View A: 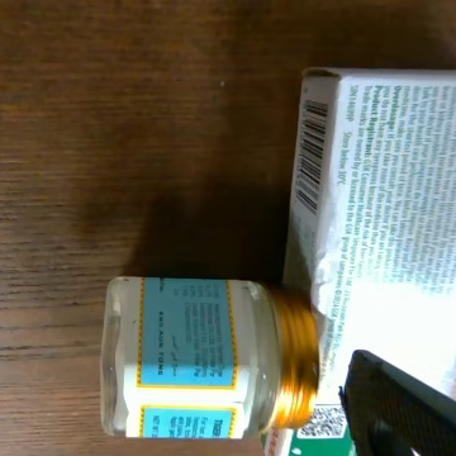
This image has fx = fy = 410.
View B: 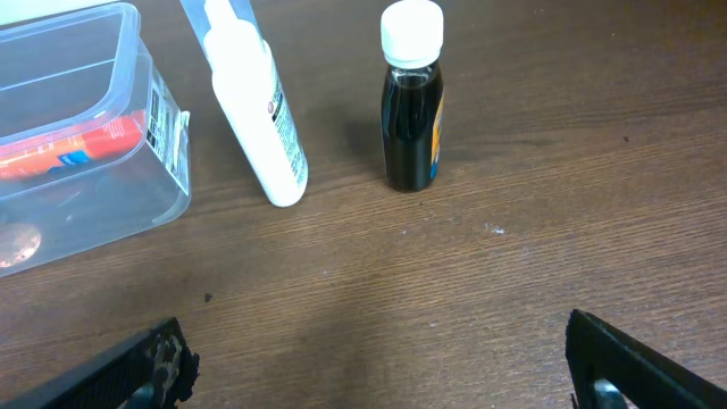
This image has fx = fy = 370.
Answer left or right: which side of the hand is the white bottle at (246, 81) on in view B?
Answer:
left
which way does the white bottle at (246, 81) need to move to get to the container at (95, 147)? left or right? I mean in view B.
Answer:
left
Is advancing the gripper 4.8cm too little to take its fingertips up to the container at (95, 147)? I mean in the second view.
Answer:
yes
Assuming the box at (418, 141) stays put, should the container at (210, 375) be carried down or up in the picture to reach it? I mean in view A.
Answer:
up
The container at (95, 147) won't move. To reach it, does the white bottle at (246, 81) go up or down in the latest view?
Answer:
down
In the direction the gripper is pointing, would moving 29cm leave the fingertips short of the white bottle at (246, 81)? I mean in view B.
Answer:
no
